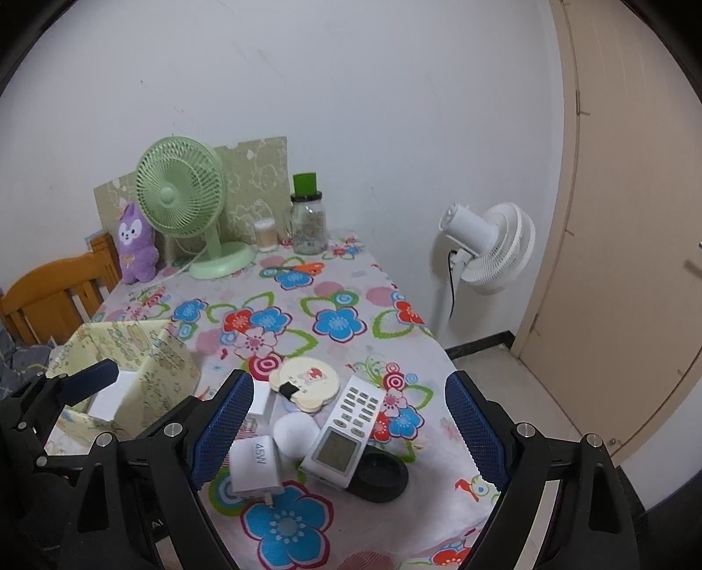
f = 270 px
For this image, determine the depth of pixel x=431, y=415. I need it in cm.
27.0

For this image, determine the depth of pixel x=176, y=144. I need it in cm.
35.6

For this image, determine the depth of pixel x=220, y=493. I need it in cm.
19.2

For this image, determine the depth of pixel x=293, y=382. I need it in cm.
28.8

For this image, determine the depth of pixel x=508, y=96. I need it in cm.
59.1

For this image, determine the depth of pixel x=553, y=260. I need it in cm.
92.1

